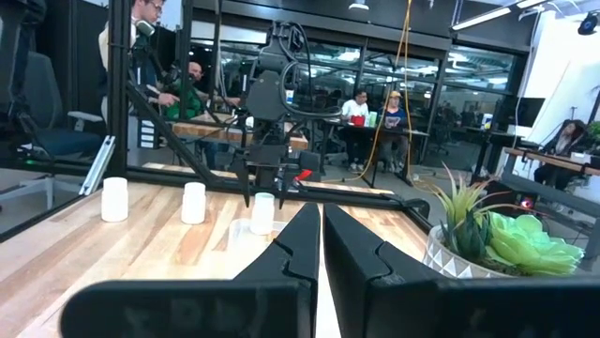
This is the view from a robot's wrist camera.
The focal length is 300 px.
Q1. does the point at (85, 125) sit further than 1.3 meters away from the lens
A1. yes

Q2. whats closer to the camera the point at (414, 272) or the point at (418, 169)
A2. point at (414, 272)

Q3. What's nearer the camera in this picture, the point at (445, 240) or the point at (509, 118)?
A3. point at (445, 240)

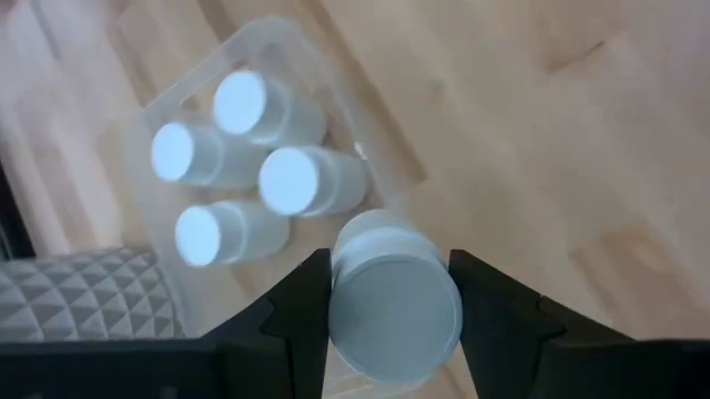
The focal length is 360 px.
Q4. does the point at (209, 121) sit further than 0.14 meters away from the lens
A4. yes

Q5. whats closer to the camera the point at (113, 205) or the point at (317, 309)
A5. point at (317, 309)

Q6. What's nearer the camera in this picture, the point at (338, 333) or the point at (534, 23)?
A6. point at (338, 333)

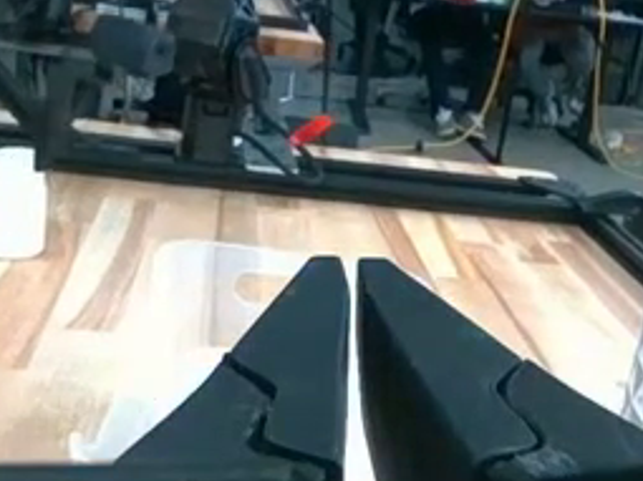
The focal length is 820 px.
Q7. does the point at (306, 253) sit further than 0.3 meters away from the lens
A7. yes

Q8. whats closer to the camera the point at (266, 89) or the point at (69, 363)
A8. point at (69, 363)

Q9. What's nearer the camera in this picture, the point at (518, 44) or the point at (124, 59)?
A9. point at (124, 59)

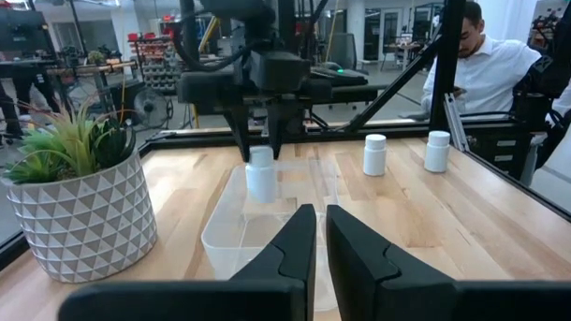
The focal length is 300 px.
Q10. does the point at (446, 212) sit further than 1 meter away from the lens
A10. no

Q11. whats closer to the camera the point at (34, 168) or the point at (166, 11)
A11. point at (34, 168)

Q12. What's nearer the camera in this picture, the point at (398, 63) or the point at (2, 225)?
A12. point at (2, 225)

